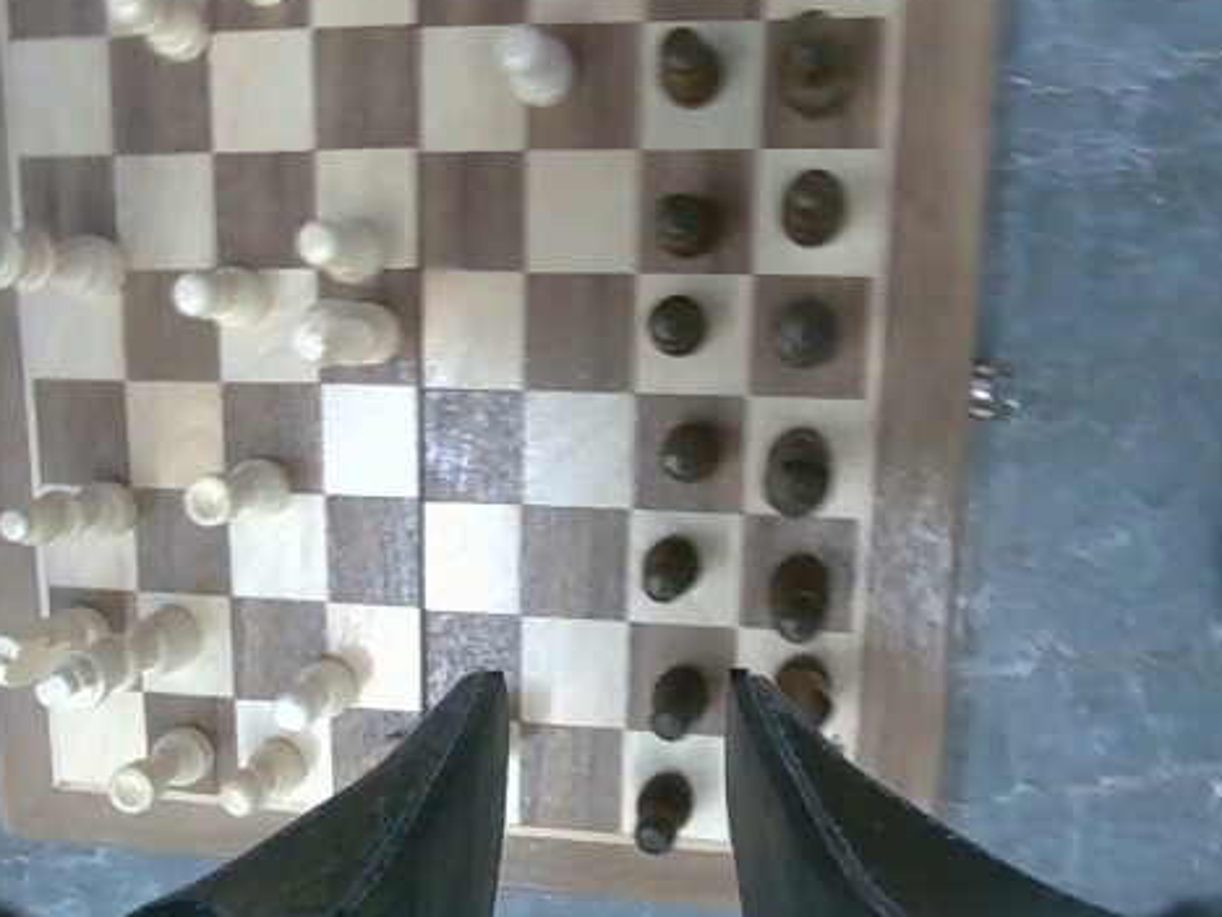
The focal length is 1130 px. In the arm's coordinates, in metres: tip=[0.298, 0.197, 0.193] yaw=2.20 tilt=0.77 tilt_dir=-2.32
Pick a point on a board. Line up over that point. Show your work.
Board: pixel (445, 560)
Where the gripper would land: (725, 558)
Offset right in the picture ≈ -0.078 m
Offset up in the picture ≈ -0.002 m
Picture right, in the arm's axes = (cos(yaw), sin(yaw)) = (cos(2.20), sin(2.20)) = (-0.589, 0.808)
Picture up, in the arm's axes = (-sin(yaw), cos(yaw)) = (-0.808, -0.589)
Move = offset right × picture right + offset up × picture up = -0.078 × (-0.589, 0.808) + (-0.002) × (-0.808, -0.589) = (0.048, -0.062) m
New position = tip + move = (0.298, 0.197) + (0.048, -0.062) = (0.346, 0.135) m
Length of the move = √(0.048² + (-0.062)²) = 0.078 m
Lined up to begin with (within 0.02 m)? 0.078 ≥ 0.02, so no
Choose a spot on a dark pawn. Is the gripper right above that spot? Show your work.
Dark pawn: pixel (669, 800)
Where the gripper would land: (725, 558)
Offset right in the picture ≈ -0.014 m
Offset up in the picture ≈ -0.065 m
Picture right, in the arm's axes = (cos(yaw), sin(yaw)) = (cos(2.20), sin(2.20)) = (-0.589, 0.808)
Picture up, in the arm's axes = (-sin(yaw), cos(yaw)) = (-0.808, -0.589)
Move = offset right × picture right + offset up × picture up = -0.014 × (-0.589, 0.808) + (-0.065) × (-0.808, -0.589) = (0.061, 0.027) m
New position = tip + move = (0.298, 0.197) + (0.061, 0.027) = (0.359, 0.224) m
Length of the move = √(0.061² + 0.027²) = 0.067 m
Lined up (within 0.02 m)? 0.067 ≥ 0.02, so no
